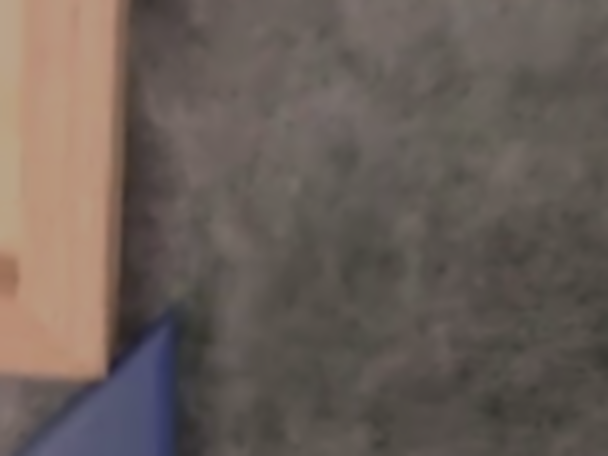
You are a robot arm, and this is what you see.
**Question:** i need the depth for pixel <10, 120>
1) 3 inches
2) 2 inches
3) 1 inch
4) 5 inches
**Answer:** 4

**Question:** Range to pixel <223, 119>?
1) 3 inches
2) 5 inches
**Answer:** 2

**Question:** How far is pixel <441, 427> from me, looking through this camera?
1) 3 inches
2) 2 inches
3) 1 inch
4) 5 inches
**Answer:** 4

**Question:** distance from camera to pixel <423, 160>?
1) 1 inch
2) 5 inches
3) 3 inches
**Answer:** 2

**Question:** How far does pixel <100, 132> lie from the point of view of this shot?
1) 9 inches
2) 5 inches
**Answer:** 2

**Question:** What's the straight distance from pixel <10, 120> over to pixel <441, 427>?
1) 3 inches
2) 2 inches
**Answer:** 1

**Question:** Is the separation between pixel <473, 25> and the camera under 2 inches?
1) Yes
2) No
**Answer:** 2

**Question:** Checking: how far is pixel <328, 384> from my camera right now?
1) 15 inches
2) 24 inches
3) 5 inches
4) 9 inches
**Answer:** 3

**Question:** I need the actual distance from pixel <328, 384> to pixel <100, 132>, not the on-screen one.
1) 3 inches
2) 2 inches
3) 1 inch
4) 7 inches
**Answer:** 2

